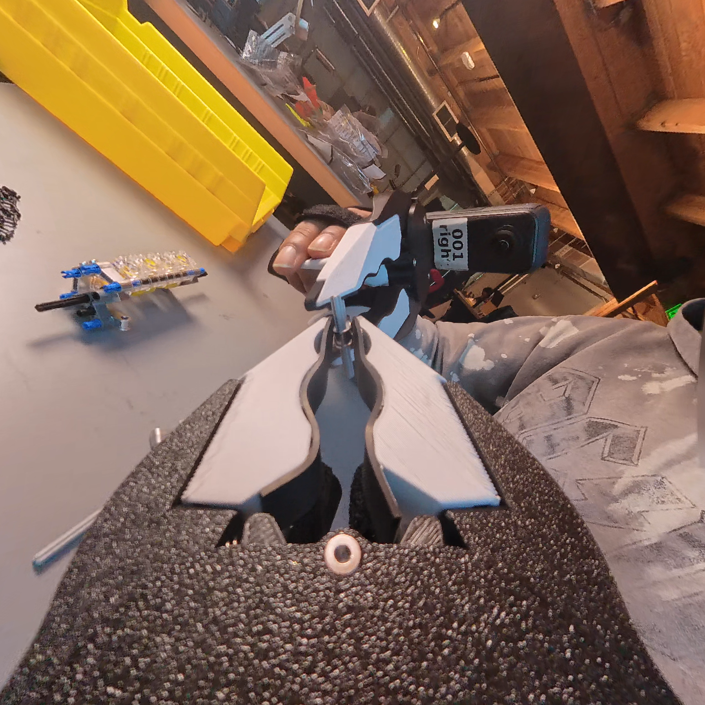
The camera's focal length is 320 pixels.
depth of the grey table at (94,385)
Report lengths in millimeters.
184 millimeters
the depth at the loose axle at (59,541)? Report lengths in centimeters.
13.3 centimeters
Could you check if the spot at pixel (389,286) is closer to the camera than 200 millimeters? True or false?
false
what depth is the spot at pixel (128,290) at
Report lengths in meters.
0.205 meters
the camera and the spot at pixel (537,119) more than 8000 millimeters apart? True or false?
false
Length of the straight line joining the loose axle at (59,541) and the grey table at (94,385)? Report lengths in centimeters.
8.5 centimeters
